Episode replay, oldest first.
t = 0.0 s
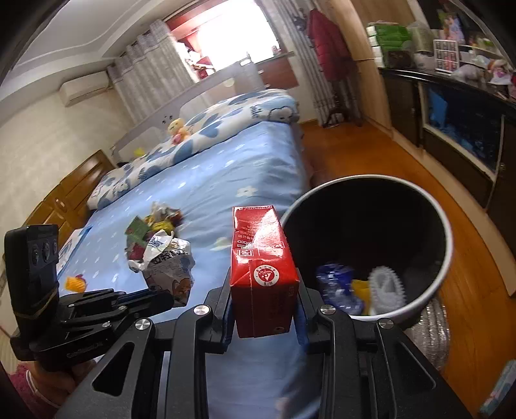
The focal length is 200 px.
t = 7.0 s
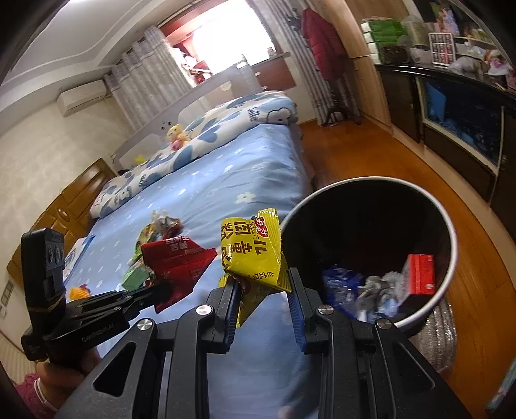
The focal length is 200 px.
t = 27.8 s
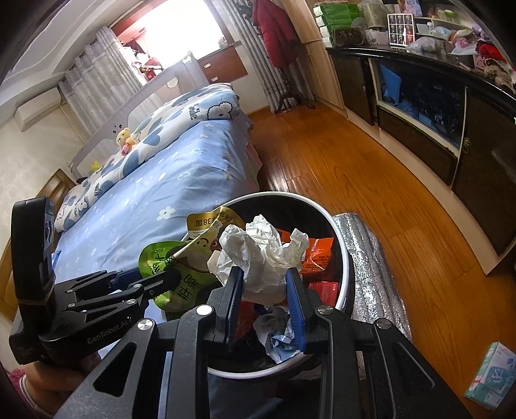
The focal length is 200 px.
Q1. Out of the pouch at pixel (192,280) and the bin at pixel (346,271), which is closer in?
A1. The bin, by the look of it.

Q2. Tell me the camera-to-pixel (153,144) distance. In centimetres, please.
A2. Roughly 89.0 cm from the viewpoint.

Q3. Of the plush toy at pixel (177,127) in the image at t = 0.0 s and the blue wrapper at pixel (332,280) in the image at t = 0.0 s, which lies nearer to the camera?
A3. I'd say the blue wrapper.

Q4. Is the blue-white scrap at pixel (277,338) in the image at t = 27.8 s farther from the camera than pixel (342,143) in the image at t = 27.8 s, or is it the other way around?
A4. The more distant is pixel (342,143) in the image at t = 27.8 s.

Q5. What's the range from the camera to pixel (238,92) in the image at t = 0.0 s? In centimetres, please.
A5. 134.6 cm or so.

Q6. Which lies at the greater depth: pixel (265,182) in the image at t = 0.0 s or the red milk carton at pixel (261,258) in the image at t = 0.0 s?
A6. That's pixel (265,182) in the image at t = 0.0 s.

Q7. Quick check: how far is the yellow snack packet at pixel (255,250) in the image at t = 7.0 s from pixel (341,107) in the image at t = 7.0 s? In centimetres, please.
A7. Around 228.9 cm, point to point.

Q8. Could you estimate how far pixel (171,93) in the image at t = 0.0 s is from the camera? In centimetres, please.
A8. Roughly 190.9 cm.

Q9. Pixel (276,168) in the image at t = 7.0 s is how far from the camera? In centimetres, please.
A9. That's 52.8 cm.

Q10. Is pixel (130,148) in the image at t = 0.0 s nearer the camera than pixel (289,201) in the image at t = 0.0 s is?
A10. No

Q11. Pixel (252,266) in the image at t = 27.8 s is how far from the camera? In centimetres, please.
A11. That's 12.6 cm.

